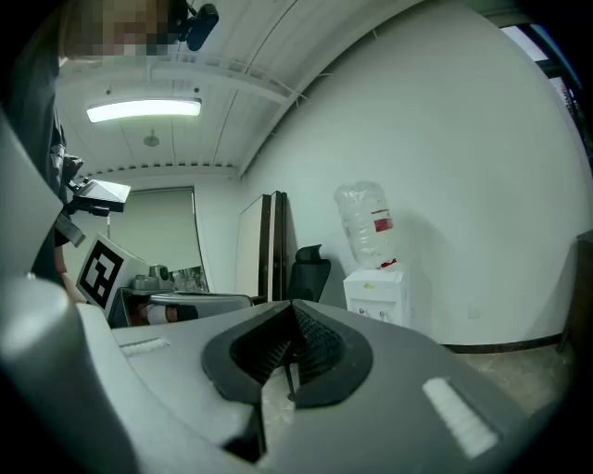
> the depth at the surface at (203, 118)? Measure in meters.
1.251
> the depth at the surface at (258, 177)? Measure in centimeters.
223.8
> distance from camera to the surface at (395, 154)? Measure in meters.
0.756
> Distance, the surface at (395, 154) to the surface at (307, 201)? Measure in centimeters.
91.4
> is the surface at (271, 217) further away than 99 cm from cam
yep
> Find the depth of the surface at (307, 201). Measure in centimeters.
145.8
